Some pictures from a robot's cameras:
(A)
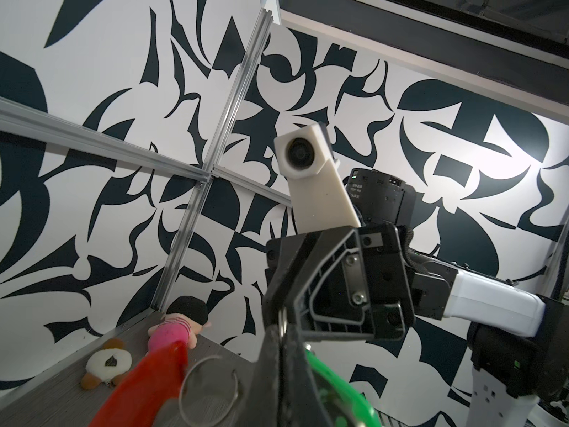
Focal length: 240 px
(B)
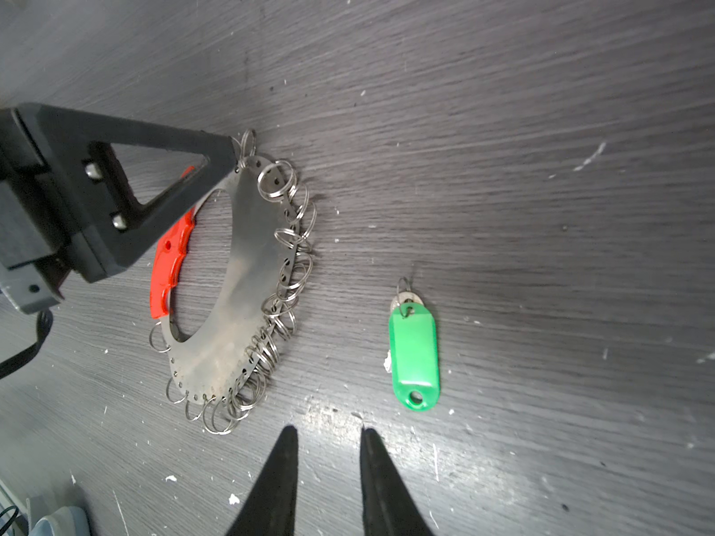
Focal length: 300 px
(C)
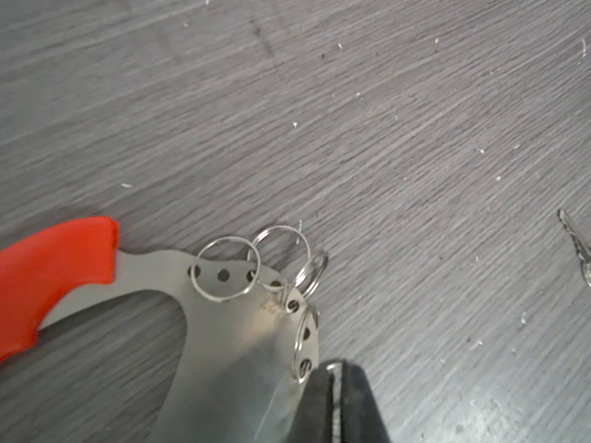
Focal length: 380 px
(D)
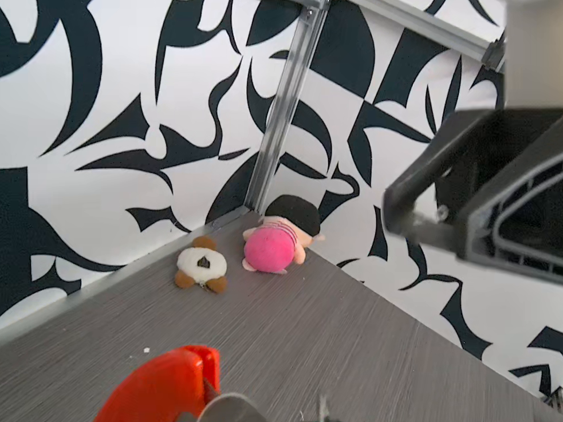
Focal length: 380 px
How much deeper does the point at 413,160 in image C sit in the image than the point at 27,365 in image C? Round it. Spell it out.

Four centimetres

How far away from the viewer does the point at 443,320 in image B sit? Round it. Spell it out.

Fourteen centimetres

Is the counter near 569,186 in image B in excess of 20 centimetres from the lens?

No

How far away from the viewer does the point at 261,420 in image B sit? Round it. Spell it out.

Nineteen centimetres

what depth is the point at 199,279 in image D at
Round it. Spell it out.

Sixty-one centimetres

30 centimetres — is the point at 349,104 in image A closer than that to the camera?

No

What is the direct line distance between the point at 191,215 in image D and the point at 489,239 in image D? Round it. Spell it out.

Sixty-six centimetres

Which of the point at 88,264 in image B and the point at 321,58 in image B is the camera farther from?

The point at 321,58 in image B

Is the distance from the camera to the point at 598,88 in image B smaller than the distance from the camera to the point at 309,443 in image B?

Yes

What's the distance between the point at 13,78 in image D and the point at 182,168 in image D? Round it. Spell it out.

Twenty-nine centimetres

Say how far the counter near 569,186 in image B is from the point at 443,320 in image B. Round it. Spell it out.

Seven centimetres

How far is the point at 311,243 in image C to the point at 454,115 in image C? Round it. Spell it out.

Nine centimetres

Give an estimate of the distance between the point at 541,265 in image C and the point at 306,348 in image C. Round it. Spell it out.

Twelve centimetres

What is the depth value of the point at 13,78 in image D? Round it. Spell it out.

Thirty-eight centimetres

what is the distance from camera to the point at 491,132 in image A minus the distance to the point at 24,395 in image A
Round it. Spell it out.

Thirty centimetres

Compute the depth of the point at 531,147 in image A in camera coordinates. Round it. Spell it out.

Sixty-nine centimetres

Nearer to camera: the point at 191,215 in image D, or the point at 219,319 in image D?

The point at 219,319 in image D

